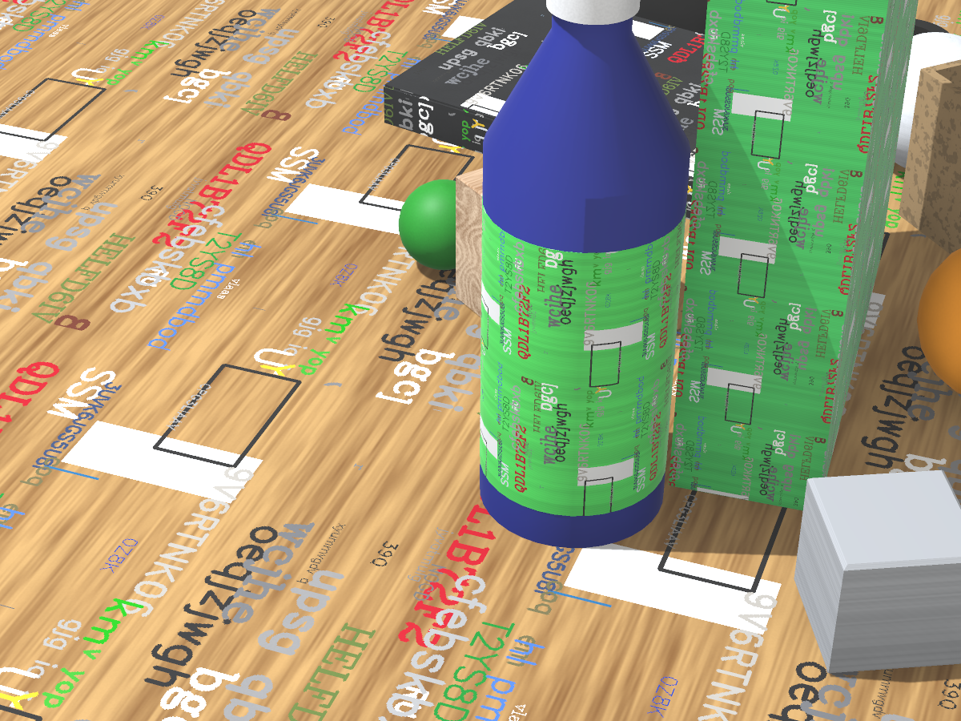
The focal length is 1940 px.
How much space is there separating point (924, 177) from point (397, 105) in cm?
26.1

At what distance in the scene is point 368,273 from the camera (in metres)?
0.858

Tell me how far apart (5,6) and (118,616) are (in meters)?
0.524

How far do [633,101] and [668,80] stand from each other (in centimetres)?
35.6

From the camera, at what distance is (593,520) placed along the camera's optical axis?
0.698 metres

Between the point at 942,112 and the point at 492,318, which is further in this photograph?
the point at 942,112

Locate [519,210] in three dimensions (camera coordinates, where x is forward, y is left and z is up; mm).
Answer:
(634, -13, 49)

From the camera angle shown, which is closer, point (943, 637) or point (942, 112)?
point (943, 637)

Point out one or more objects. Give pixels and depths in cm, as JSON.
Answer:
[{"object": "cube", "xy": [882, 569], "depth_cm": 62.6}]

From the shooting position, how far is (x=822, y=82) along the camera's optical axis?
0.625 metres

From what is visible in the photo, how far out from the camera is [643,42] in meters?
1.006

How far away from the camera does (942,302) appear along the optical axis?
0.755 metres

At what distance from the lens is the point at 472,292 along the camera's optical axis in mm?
827

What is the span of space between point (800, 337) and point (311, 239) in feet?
0.918

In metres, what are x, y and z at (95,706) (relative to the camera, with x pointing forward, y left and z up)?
(0.636, 0.126, -0.114)

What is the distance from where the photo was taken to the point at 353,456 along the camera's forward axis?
2.456 feet

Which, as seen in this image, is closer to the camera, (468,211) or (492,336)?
(492,336)

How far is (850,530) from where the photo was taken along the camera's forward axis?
63.9 centimetres
